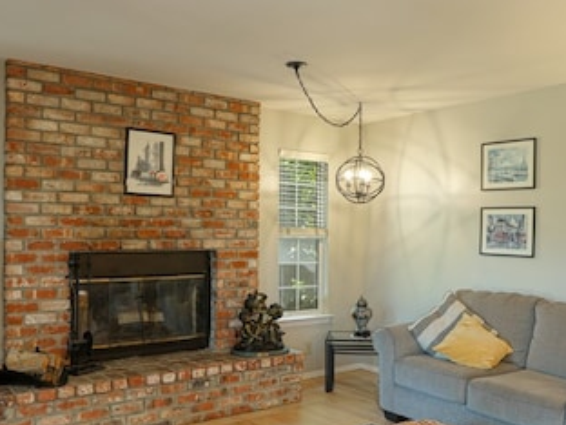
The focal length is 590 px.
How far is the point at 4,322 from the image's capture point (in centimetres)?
396

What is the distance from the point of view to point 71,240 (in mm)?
4184

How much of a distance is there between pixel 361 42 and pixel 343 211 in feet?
8.63

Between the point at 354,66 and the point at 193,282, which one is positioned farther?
the point at 193,282

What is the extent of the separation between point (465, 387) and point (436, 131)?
241 centimetres

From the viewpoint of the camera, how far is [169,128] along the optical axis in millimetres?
4671

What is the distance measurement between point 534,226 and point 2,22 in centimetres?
376

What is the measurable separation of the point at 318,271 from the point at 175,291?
5.21 feet

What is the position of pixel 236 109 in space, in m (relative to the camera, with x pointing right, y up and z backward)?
(-0.38, 0.86, -5.04)

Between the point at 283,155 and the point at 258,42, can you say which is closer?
the point at 258,42

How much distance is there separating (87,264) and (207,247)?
98 cm

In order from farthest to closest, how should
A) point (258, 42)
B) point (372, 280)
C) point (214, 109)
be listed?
point (372, 280), point (214, 109), point (258, 42)

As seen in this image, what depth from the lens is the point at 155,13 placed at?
305 cm

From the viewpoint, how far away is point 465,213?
16.3ft

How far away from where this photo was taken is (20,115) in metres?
4.01

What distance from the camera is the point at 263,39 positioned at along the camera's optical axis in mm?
3405

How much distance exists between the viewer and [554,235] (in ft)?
14.1

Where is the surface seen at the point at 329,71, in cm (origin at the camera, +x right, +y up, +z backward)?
(32, 95, -404)

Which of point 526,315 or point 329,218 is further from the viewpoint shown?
point 329,218

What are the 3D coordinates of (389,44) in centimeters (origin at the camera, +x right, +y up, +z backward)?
(62, 97, -343)

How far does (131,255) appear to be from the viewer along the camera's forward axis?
4.41 meters

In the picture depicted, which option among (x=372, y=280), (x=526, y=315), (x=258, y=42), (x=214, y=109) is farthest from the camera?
(x=372, y=280)

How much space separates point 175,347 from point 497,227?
2.73 meters
